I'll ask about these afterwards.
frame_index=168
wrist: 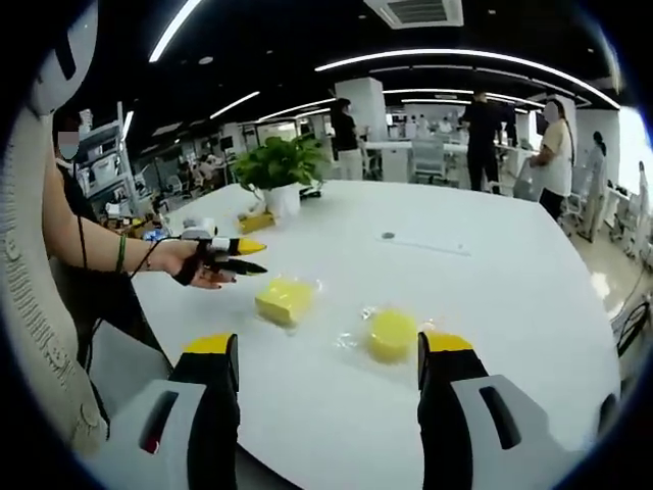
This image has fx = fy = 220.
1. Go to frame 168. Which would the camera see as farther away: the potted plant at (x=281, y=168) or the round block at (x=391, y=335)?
the potted plant
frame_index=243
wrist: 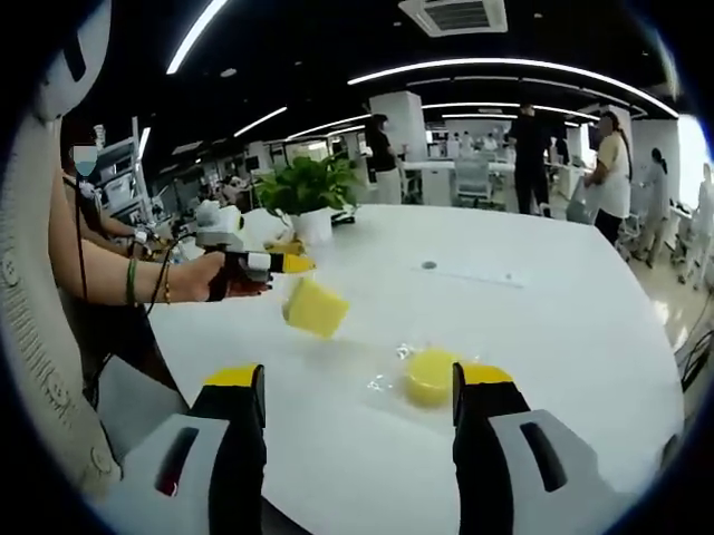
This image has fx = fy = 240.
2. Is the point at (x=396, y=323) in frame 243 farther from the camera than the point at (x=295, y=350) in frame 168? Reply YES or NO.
YES
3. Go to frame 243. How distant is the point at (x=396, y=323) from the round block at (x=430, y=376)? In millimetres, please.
163 millimeters
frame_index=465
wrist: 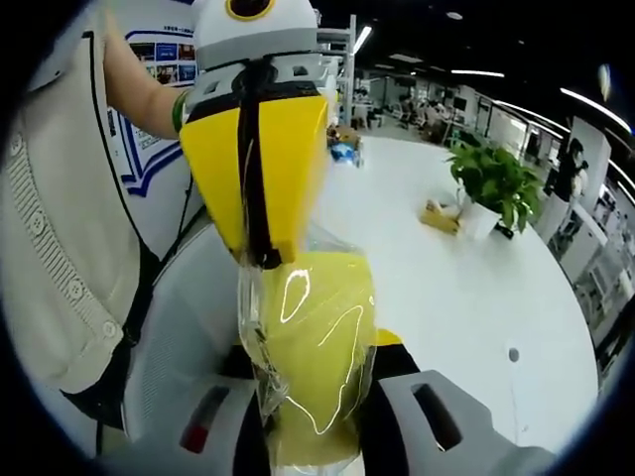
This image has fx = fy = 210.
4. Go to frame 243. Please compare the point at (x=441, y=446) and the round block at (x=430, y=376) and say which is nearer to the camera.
the point at (x=441, y=446)
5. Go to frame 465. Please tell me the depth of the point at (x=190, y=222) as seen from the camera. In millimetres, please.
1835 millimeters
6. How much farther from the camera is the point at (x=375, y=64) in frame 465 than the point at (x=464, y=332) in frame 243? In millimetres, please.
3785 millimeters
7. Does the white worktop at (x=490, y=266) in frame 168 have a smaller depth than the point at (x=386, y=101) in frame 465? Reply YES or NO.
YES
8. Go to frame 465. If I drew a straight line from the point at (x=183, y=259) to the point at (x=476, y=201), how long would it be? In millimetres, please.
765 millimeters
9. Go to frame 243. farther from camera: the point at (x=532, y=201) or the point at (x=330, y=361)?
the point at (x=532, y=201)
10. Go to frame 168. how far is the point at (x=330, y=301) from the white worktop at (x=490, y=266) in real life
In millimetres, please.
391 millimeters
